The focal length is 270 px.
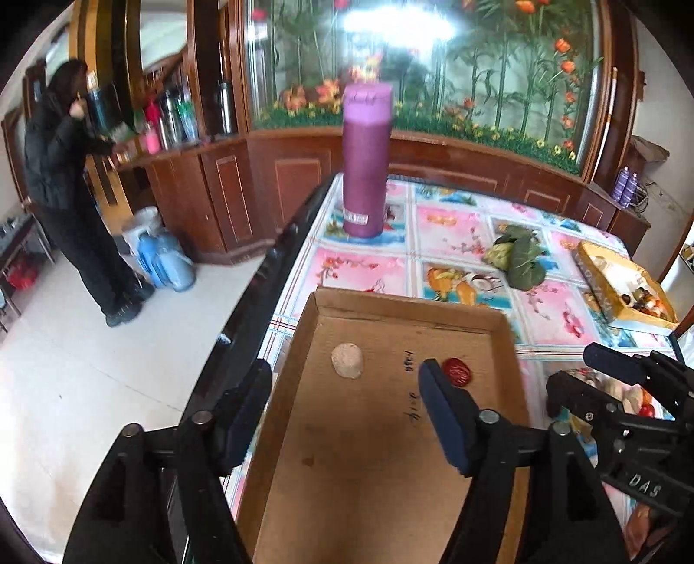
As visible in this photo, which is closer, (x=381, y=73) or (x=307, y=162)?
(x=381, y=73)

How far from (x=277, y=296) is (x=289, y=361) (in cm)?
10.6

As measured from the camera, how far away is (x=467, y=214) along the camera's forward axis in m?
0.439

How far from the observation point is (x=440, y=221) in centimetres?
43.3

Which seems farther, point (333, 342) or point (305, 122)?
point (305, 122)

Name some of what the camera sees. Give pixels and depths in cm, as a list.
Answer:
- cardboard tray (390, 456): 18.4 cm

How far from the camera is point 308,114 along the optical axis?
1.024 metres

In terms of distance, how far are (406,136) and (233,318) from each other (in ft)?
3.520

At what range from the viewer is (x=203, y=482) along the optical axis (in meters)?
0.048

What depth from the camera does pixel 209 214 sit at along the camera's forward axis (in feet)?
4.056

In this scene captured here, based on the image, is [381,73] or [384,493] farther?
[381,73]

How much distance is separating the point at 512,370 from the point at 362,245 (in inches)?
10.29

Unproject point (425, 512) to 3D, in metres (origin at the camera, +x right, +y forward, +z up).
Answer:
(0.062, 0.147, -0.171)

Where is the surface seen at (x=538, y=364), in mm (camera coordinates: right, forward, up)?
(220, 238, -83)

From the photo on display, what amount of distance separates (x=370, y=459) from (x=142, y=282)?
1.701 m

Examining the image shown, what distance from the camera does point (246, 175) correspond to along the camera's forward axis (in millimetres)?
1212

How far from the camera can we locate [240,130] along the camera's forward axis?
3.514 ft

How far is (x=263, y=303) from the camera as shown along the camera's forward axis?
0.300 meters
